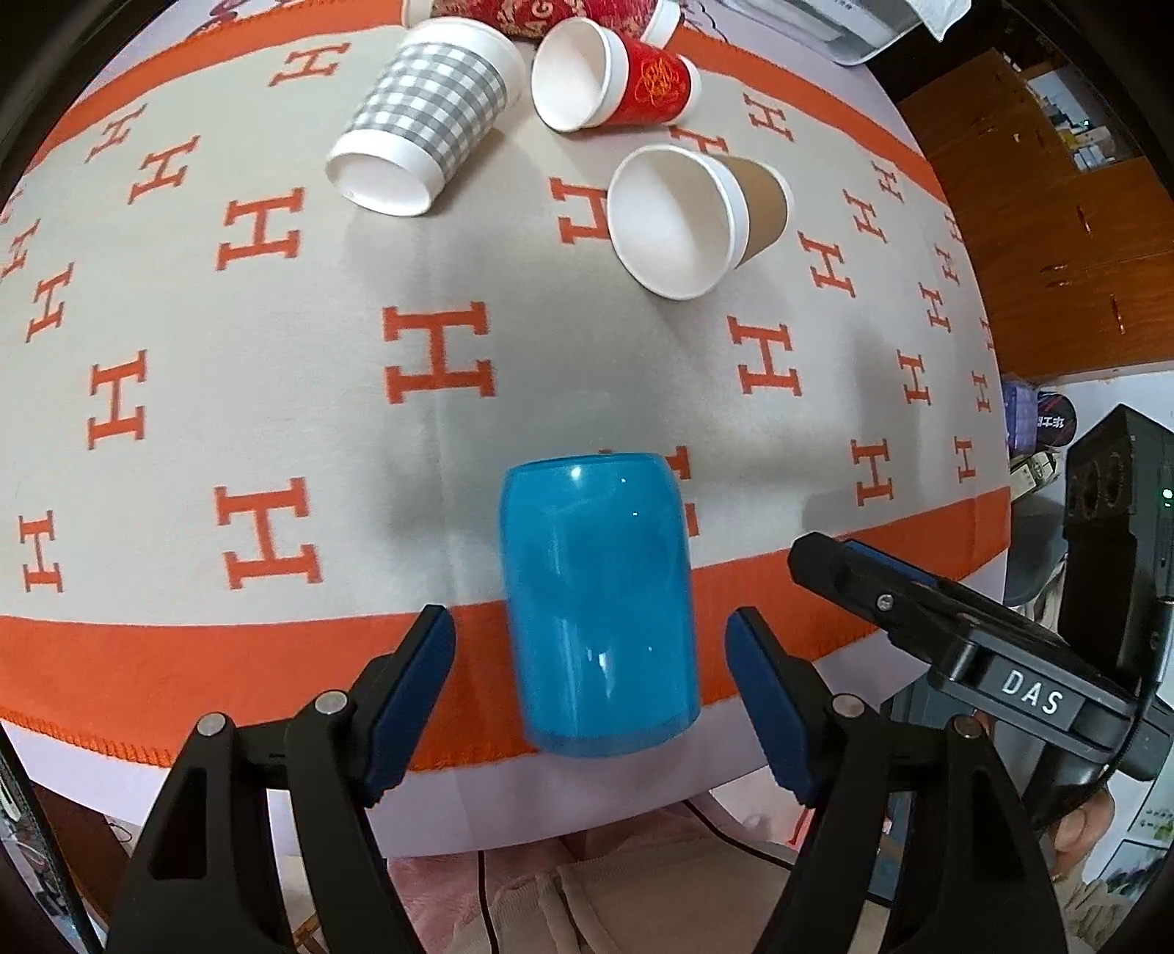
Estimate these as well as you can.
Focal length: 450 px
- Let's figure out how wide the glossy blue cup @ x=598, y=602 is. Report lengths in centimeters. Answer in JSON.
- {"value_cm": 6.3}
- From the camera's point of view, which is nearer: the glossy blue cup @ x=598, y=602 or the brown-sleeved paper cup @ x=697, y=220? Answer in JSON.
- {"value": "glossy blue cup"}
